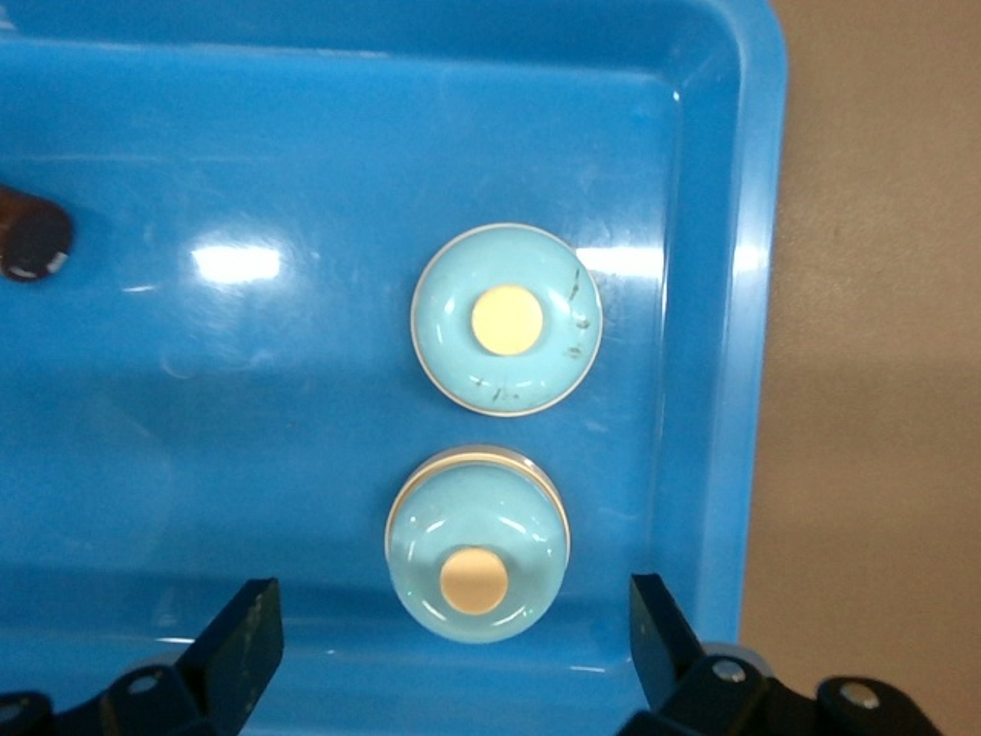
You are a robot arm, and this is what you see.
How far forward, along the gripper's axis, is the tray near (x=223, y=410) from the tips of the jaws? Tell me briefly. It's 5.7 centimetres.
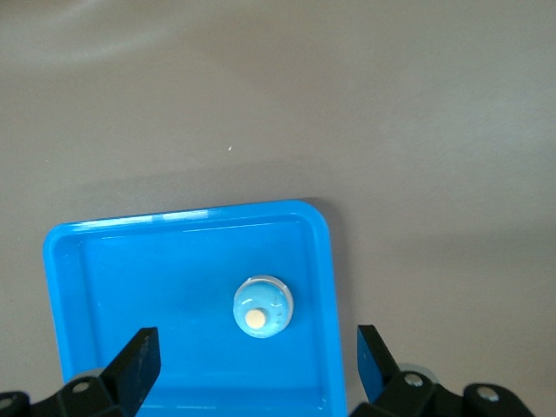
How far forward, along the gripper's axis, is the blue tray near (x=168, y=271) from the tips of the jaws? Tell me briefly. It's 22.4 centimetres.
